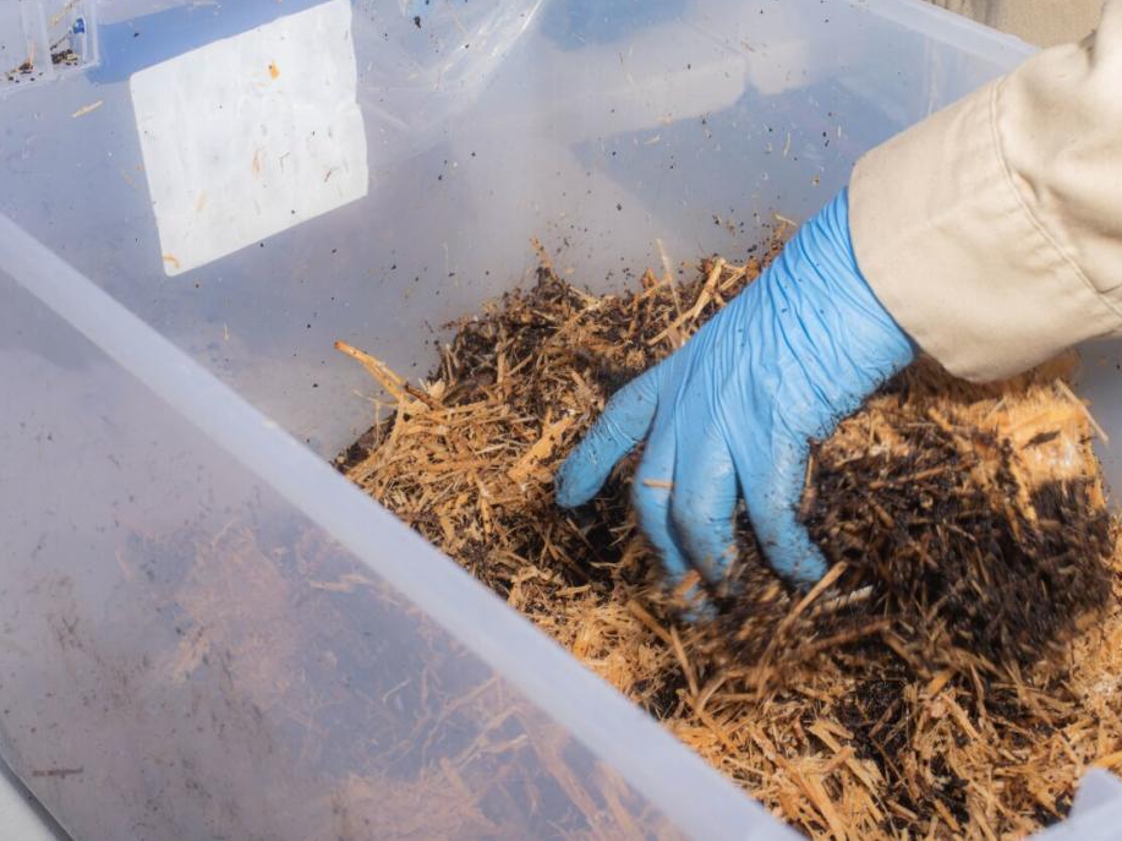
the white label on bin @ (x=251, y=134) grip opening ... 10.2 cm.
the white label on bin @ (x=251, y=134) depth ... 96.1 cm.
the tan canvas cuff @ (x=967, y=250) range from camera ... 83.2 cm.
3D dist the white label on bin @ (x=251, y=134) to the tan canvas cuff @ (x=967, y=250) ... 33.4 cm.
